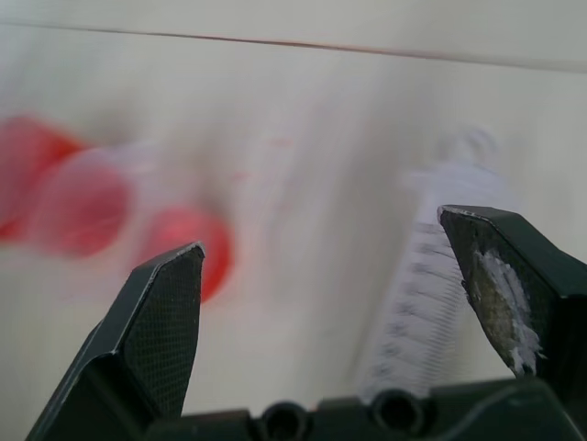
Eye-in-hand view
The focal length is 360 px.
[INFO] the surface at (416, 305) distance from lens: 6.7 inches
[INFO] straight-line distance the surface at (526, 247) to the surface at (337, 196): 5.8 inches
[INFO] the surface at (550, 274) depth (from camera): 2.4 inches
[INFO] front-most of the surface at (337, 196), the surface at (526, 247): the surface at (526, 247)
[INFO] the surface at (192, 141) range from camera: 10.1 inches
